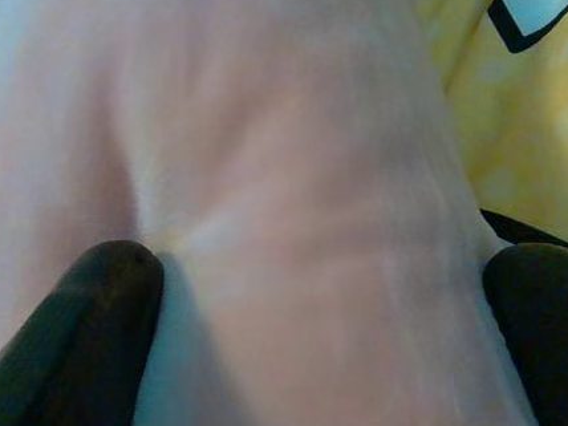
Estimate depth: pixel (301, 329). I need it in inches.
3.3
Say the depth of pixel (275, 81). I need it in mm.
99
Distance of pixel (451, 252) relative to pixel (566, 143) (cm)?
8.6
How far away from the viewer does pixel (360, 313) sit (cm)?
8.2
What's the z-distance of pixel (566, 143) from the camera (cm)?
15.5
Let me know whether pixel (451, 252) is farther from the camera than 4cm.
yep
